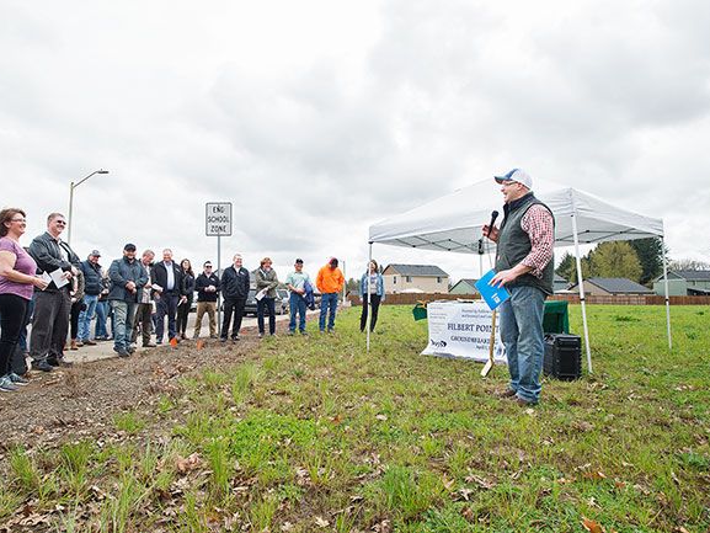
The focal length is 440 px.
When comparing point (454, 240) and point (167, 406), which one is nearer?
point (167, 406)

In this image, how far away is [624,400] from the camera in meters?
4.84

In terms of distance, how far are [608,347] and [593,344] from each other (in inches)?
23.5

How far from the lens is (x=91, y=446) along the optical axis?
3.19 m

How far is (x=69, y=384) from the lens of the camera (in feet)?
16.7

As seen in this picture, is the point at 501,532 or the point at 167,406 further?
the point at 167,406

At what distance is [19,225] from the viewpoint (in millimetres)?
4886

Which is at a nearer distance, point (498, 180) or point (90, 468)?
point (90, 468)

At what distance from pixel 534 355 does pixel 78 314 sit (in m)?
8.78

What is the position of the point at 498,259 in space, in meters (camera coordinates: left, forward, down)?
(-1.56, 4.84, -0.08)

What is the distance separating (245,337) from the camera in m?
11.1

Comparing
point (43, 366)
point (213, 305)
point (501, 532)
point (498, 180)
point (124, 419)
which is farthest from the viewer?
point (213, 305)

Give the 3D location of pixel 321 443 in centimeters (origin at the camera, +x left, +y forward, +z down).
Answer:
(26, 337, 136)

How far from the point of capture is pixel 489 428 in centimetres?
375

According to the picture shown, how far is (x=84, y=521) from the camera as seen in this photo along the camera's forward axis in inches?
92.6

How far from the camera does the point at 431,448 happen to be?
330cm

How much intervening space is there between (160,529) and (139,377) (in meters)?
3.86

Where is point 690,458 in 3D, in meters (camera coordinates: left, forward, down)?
(-2.33, 3.15, 1.34)

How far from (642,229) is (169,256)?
9.61m

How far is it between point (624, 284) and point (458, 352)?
72.6m

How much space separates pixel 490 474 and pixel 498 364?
4.43 meters

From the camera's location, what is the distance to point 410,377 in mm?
6063

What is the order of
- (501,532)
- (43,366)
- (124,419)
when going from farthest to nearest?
(43,366) > (124,419) > (501,532)
